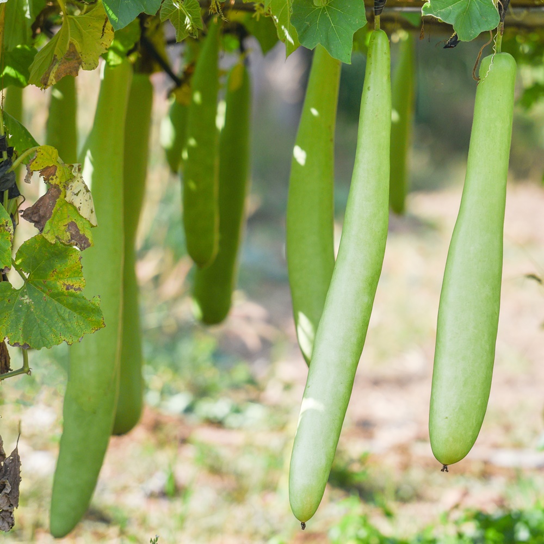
> Tell me: point [101, 412] or point [486, 217], which is nearer the camera? Reply in plain English.
When point [101, 412] and point [486, 217] are compared by distance to the camera, the closer is point [486, 217].
> Compute the depth of the long green gourd at pixel [346, 292] in camera coordinates. [inches] Round it. Reply in plain English.
The camera depth at the long green gourd at pixel [346, 292] is 41 inches.
> What's the camera's distance to the vine leaf at pixel [61, 201]? [inches] Round it. Reply in plain English.
Looking through the camera, the vine leaf at pixel [61, 201] is about 44 inches away.
> Depth estimate for point [364, 212], please. [inches] Round it. Reply in plain English.
Looking through the camera, point [364, 212] is about 41 inches away.
> I want to know how far point [62, 276] is from the camera. [inches] Round it. Reply in plain English.
Point [62, 276] sits 43 inches from the camera.
> Compute the norm of the vector from the vine leaf at pixel [61, 201] to the long green gourd at pixel [346, 292]. [inches] Round it. Reply in plain English.
The distance separating the vine leaf at pixel [61, 201] and the long green gourd at pixel [346, 292] is roughly 14 inches.
> how far is point [101, 412] from point [62, 276] in real life
[inches] Round it. Reply in plain English.
Between point [62, 276] and point [101, 412], the distance is 12 inches.
